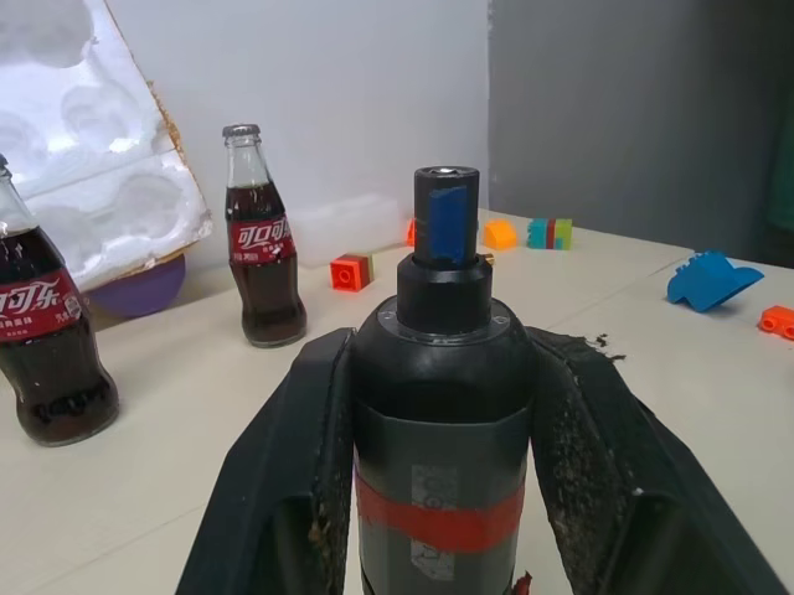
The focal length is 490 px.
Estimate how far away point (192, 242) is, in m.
0.499
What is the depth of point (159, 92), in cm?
56.0
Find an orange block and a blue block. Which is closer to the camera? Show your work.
Orange block: at (500, 234), depth ≈ 64.4 cm
Blue block: at (707, 282), depth ≈ 41.5 cm
Comparison: 41.5 < 64.4
Closer to the camera: blue block
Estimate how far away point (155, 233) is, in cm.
47.9
